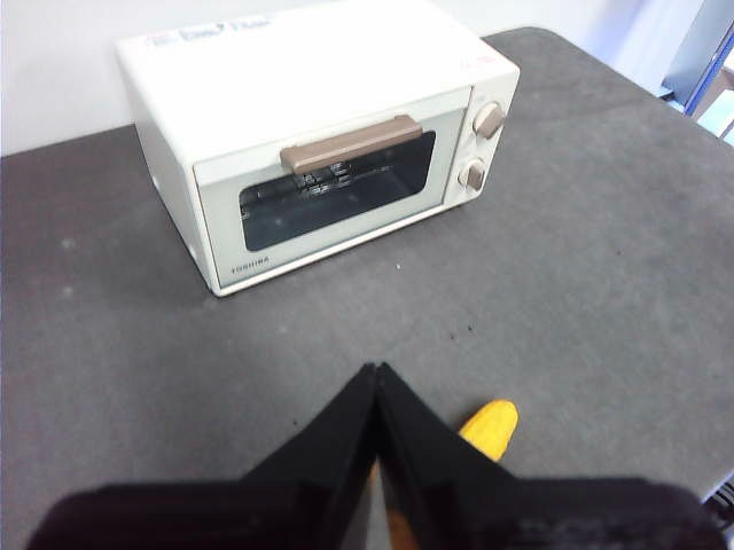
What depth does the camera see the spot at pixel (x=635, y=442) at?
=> 20.0 in
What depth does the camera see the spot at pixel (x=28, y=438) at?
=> 18.5 in
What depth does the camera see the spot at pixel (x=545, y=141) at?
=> 32.3 in
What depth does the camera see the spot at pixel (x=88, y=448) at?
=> 18.5 in
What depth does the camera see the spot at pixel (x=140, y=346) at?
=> 21.2 in
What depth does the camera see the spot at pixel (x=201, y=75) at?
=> 19.1 in
